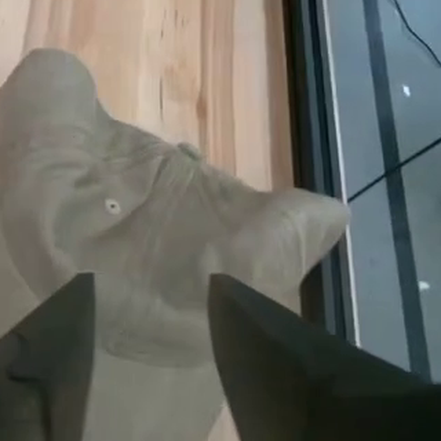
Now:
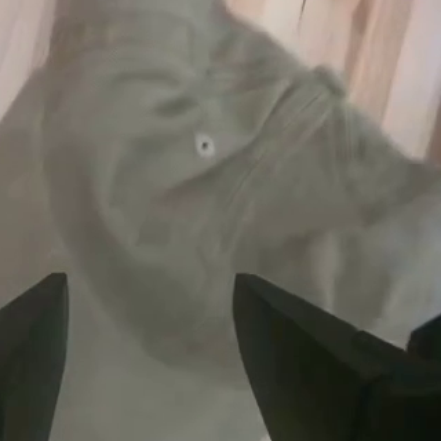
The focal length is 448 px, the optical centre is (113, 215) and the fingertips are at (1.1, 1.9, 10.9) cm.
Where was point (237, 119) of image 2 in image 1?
[132, 186]
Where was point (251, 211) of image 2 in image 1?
[159, 244]
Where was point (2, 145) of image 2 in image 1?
out of view
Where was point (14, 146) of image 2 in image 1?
out of view
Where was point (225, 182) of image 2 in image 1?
[135, 229]
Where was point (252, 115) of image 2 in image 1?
[143, 181]
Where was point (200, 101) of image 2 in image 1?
[104, 177]
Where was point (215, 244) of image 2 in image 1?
[136, 272]
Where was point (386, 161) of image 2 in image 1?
[241, 196]
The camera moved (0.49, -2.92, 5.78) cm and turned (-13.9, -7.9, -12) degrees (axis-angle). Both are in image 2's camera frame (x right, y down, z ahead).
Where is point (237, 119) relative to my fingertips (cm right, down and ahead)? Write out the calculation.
Match in image 1: (132, 186)
Lens distortion: small
Corrected for the turn = (132, 186) rotated by (13.9, 7.9, 12) degrees = (215, 84)
Disparity in y = 84 - 119 = -35 px
Pixels from centre = 84 - 215 = -131 px
Depth = (focal length * move down - pixels from centre * move ahead) / disparity = (448 * (-2.92) - (-131) * 5.78) / (-35) = (-1308.16 - (-757.18)) / (-35) = -550.98 / (-35) = 15.7 cm
Right of the camera = (x - centre x) * depth / focal length = (237 - 113) * 15.7 / 448 = 4.3 cm
Down from the camera = (y - centre y) * depth / focal length = (119 - 215) * 15.7 / 448 = -3.4 cm
Offset = (right, down, depth) - fingertips = (4.3, -3.4, 15.7) - (1.1, 1.9, 10.9) = (3.2, -5.3, 4.8) cm
Would closing now pinch that exact spot? no
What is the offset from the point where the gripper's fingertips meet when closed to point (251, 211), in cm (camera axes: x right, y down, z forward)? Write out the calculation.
Match in image 1: (159, 244)
Lens distortion: small
Corrected for the turn = (159, 244) rotated by (13.9, 7.9, 12) degrees = (228, 150)
Disparity in y = 150 - 211 = -61 px
Pixels from centre = 150 - 215 = -65 px
Depth = (focal length * move down - pixels from centre * move ahead) / disparity = (448 * (-2.92) - (-65) * 5.78) / (-61) = (-1308.16 - (-375.7)) / (-61) = -932.46 / (-61) = 15.3 cm
Right of the camera = (x - centre x) * depth / focal length = (251 - 113) * 15.3 / 448 = 4.7 cm
Down from the camera = (y - centre y) * depth / focal length = (211 - 215) * 15.3 / 448 = -0.1 cm
Offset = (right, down, depth) - fingertips = (4.7, -0.1, 15.3) - (1.1, 1.9, 10.9) = (3.6, -2.0, 4.4) cm
Would closing now pinch that exact spot? no
